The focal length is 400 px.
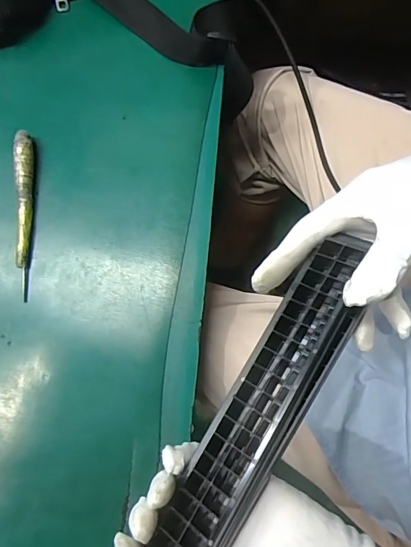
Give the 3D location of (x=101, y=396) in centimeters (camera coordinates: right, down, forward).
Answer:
(-9.0, 10.6, 35.0)

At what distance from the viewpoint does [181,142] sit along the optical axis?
39.1 cm

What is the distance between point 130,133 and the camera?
390mm

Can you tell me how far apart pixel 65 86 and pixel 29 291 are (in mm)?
204

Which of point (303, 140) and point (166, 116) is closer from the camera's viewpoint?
point (166, 116)

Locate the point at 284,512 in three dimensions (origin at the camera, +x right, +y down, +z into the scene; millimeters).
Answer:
(45, 137, 230)

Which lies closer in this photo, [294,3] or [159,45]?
[159,45]

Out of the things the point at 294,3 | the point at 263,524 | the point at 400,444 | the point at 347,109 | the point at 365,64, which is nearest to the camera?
the point at 263,524

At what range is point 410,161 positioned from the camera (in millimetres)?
244

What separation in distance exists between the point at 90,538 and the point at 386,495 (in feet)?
0.794

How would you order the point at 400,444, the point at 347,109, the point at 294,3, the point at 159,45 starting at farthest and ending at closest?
the point at 294,3 > the point at 347,109 > the point at 159,45 > the point at 400,444

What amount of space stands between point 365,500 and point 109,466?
219 mm

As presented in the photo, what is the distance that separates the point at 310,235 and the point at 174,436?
0.659 ft

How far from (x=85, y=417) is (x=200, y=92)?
321 mm

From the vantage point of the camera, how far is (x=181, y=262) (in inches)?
14.72

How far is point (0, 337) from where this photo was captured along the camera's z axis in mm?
358

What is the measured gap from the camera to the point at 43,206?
14.96 inches

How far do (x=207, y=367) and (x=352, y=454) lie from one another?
0.149 metres

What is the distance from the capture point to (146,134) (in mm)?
392

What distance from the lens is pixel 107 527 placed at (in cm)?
32.2

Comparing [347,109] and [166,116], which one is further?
[347,109]

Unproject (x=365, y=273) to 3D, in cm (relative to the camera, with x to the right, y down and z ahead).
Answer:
(9.0, 0.0, 22.7)

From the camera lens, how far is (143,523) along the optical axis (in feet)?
0.700
